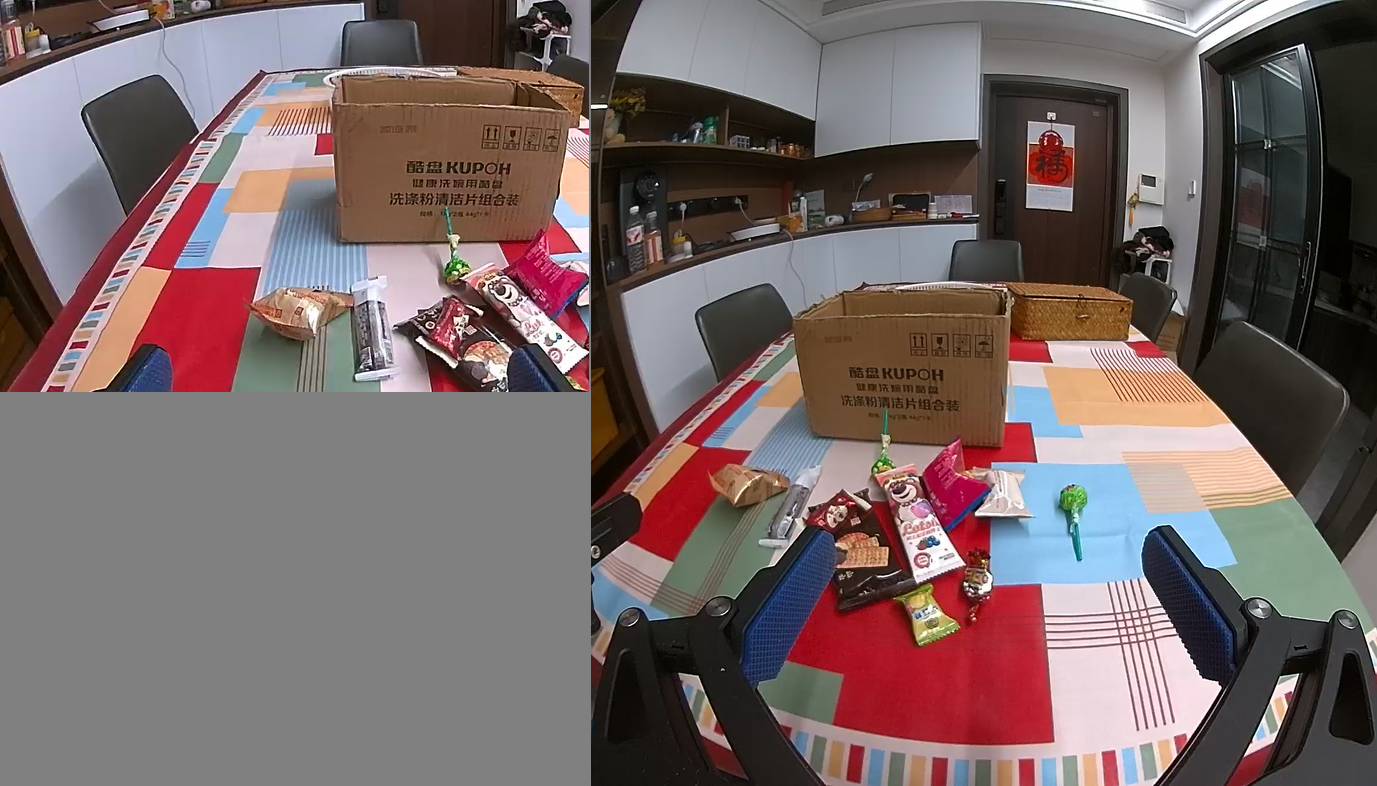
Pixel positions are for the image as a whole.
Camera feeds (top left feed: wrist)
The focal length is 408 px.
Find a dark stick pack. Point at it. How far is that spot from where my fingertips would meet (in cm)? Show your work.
Where the fingertips would meet: at (339, 337), depth ≈ 13.1 cm
Dark stick pack: at (371, 338), depth ≈ 29.8 cm
Ahead = object depth - fingertip depth = 29.8 - 13.1 = 16.7 cm
Right of the fingertips ≈ 2.4 cm
Down from the fingertips ≈ 4.5 cm
Distance = √(ahead² + right² + down²) = √(16.7² + 2.4² + 4.5²) = 17.5 cm
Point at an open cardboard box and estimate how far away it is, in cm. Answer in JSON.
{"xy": [450, 166], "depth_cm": 36.9}
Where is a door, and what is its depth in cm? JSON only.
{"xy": [440, 16], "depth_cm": 232.3}
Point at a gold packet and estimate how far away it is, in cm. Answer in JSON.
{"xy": [298, 311], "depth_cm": 29.6}
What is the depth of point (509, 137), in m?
0.35
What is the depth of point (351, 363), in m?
0.30
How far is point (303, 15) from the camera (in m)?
1.93
